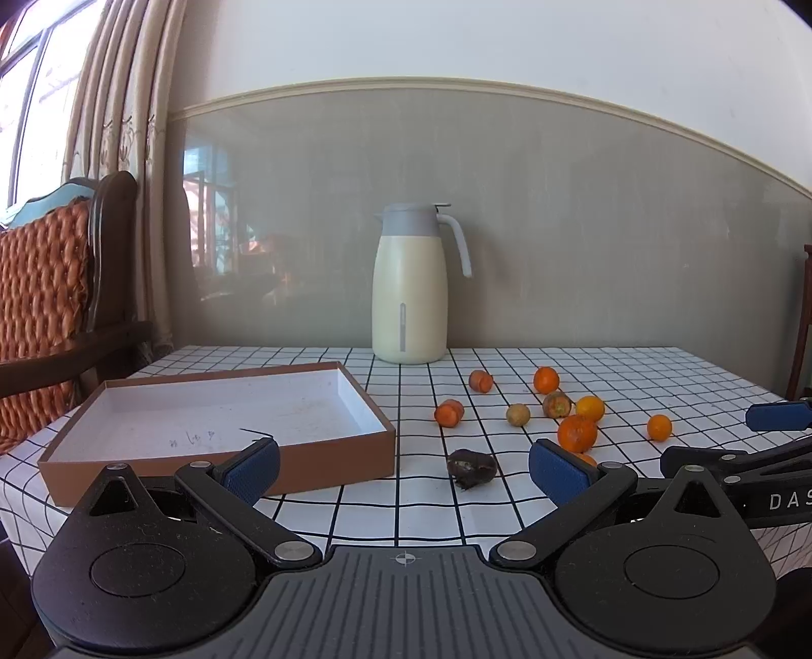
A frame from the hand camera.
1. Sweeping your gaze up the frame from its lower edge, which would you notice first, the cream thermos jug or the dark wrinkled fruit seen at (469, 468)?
the dark wrinkled fruit
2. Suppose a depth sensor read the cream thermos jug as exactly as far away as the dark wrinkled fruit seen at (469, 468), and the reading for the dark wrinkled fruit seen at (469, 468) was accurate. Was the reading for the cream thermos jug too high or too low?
too low
